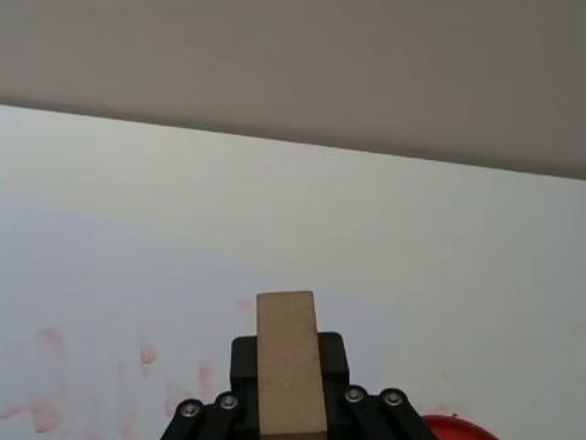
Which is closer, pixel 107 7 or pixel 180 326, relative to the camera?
pixel 180 326

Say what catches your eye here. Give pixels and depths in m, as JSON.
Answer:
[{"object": "stamp", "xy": [288, 382], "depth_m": 0.146}, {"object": "marked paper", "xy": [39, 405], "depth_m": 0.251}]

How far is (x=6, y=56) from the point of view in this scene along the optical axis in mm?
413

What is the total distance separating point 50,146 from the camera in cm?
38.2

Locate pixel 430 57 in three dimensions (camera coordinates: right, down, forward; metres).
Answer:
(0.082, -0.097, 0.329)

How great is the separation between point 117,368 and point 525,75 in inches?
10.84

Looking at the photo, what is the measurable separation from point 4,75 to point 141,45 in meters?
0.133

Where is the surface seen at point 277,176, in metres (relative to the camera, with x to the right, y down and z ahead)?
(-0.010, -0.028, 0.353)

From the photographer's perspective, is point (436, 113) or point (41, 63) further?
point (41, 63)

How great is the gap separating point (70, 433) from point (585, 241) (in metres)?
0.280

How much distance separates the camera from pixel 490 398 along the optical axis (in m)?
0.247

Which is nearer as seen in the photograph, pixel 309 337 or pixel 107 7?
pixel 309 337

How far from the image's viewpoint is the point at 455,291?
0.285m

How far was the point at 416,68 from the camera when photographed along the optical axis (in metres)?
0.336

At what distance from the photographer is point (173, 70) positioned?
38.2 cm

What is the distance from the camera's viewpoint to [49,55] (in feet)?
1.318

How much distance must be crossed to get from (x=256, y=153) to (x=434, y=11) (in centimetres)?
14.1

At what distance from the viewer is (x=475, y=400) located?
247 millimetres
